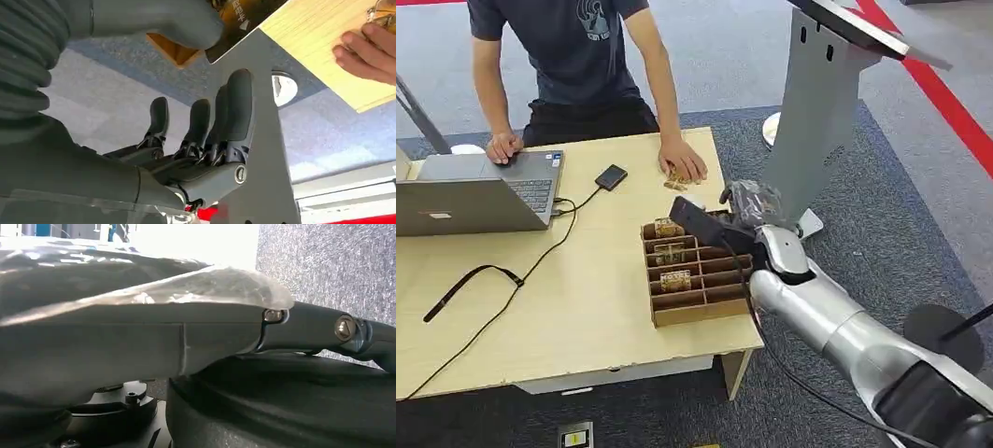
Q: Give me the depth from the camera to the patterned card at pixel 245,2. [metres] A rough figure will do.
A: Its depth is about 0.12 metres.
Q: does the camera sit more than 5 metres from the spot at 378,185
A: nope
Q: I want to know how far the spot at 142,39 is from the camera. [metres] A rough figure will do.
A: About 1.28 metres.
